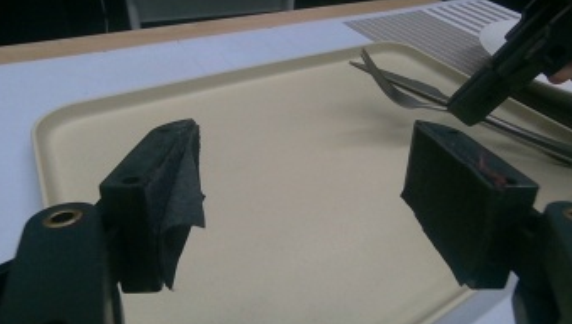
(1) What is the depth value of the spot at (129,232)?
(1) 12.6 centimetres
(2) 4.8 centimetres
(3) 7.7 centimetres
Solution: (3) 7.7 centimetres
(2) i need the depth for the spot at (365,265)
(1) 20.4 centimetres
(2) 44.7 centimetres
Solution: (1) 20.4 centimetres
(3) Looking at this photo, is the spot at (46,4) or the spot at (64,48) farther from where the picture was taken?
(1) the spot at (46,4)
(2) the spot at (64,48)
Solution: (1) the spot at (46,4)
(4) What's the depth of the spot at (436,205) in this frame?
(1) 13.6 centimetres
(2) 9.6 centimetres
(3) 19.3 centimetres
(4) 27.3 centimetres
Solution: (2) 9.6 centimetres
